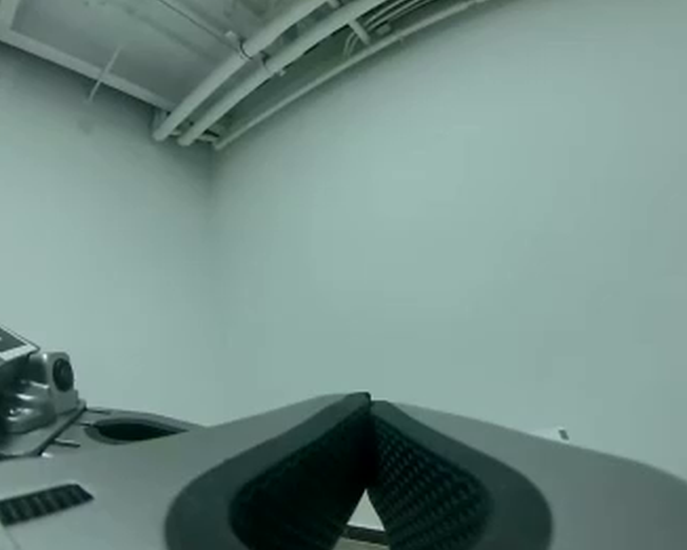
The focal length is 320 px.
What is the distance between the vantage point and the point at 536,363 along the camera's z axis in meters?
1.02

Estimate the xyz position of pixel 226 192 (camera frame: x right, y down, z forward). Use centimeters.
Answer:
(-78.6, -53.8, 203.7)

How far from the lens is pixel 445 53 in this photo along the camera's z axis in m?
1.24

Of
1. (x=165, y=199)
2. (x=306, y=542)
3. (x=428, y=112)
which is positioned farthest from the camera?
(x=165, y=199)

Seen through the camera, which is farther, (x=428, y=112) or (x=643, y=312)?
(x=428, y=112)

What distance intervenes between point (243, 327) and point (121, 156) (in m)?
1.24

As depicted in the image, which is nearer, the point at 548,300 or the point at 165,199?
the point at 548,300

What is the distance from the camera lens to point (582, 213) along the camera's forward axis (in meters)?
0.94

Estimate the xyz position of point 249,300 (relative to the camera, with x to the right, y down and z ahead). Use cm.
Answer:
(-53.9, 14.8, 181.9)

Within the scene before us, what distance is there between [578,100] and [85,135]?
2.41m

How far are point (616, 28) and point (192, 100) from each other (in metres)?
2.08

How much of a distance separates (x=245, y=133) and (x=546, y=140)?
1.79 m

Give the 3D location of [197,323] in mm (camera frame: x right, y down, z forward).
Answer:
(-882, 298, 1858)

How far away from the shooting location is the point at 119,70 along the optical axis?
56.63 inches

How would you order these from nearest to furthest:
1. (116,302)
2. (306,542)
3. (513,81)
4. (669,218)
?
(306,542)
(669,218)
(513,81)
(116,302)

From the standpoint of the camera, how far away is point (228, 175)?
2036mm

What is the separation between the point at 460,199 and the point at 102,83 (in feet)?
7.07

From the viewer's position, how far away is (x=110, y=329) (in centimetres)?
144.6

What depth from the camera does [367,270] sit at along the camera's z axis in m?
1.41

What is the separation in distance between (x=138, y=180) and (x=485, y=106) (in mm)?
1905

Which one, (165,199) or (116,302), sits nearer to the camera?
(116,302)

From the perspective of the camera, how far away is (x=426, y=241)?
1.27 m

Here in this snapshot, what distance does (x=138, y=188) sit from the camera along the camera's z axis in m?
1.68
